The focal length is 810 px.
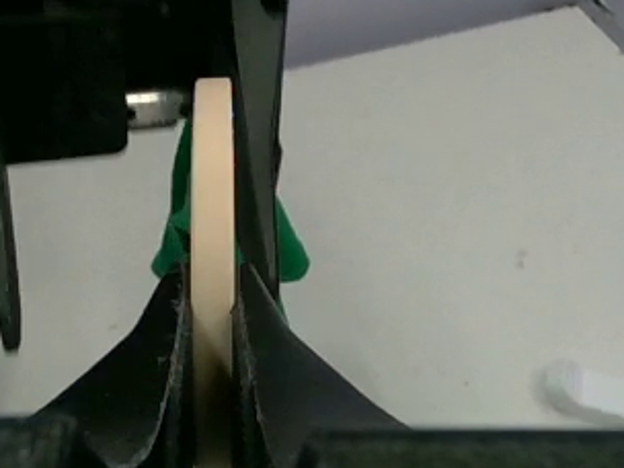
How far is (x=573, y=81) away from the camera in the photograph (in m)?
0.86

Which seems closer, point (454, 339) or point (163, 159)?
point (454, 339)

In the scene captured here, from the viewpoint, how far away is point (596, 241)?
28.56 inches

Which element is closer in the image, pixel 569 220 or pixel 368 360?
pixel 368 360

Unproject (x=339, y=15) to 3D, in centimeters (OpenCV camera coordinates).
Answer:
(3.0, -24.4, 89.4)

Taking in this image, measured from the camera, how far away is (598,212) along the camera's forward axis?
0.75 meters

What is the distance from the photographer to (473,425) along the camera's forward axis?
614mm

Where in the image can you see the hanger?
(214, 193)

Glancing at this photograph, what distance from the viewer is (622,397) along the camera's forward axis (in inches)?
23.92

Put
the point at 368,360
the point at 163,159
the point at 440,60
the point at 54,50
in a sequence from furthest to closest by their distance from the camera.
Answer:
the point at 440,60 → the point at 163,159 → the point at 368,360 → the point at 54,50

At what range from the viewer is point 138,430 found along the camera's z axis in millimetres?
77

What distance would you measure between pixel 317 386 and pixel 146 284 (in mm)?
610

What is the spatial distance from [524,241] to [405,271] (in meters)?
0.11

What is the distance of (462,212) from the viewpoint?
744 mm

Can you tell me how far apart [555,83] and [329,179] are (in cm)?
27.5

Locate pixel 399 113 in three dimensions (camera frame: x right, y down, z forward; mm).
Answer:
(87, -122, 825)

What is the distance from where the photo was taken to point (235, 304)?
121 millimetres

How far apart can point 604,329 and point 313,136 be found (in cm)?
31.5
